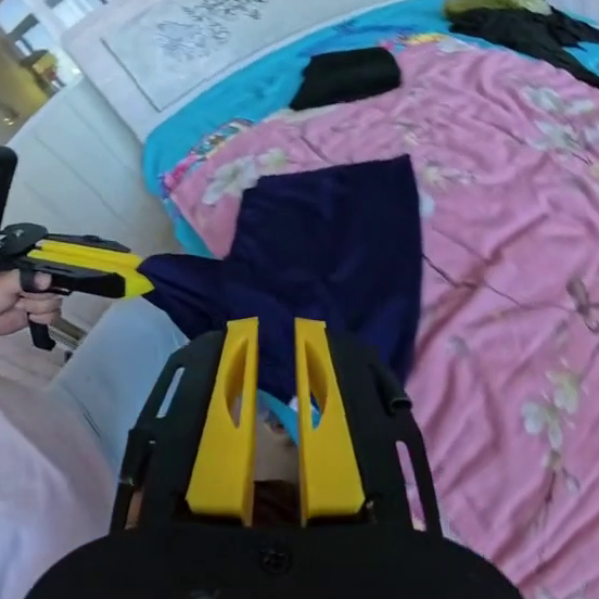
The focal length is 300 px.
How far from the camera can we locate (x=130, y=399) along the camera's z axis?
305mm

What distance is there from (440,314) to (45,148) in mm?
1213

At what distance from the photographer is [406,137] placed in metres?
0.413

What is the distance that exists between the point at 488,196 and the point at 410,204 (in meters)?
0.097

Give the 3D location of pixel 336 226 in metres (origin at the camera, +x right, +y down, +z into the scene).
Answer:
(0.044, -0.086, 0.351)

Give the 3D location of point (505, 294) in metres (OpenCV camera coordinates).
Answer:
(0.193, -0.007, 0.250)

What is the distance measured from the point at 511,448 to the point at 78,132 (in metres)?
1.291

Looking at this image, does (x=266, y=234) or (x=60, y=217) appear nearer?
(x=266, y=234)

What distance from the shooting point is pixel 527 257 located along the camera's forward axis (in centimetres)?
25.9

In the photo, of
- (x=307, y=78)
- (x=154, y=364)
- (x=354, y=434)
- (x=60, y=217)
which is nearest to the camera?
(x=354, y=434)

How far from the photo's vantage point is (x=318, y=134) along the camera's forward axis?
1.594 ft

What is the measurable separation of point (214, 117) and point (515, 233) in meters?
0.770

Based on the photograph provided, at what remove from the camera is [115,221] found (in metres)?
1.027

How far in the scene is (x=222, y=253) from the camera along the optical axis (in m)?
0.426

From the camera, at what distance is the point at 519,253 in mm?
264

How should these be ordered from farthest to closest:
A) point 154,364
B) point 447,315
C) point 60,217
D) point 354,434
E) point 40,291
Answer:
point 60,217
point 154,364
point 447,315
point 40,291
point 354,434

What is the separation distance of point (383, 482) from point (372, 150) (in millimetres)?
451

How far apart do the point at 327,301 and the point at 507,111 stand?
45.8 cm

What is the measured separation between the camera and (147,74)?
727mm

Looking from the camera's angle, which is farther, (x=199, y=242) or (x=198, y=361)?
(x=199, y=242)

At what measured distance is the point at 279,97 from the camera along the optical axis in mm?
676

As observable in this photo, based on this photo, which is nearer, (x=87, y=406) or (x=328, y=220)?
(x=87, y=406)

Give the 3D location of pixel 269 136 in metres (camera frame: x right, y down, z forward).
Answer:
(-0.052, -0.312, 0.533)
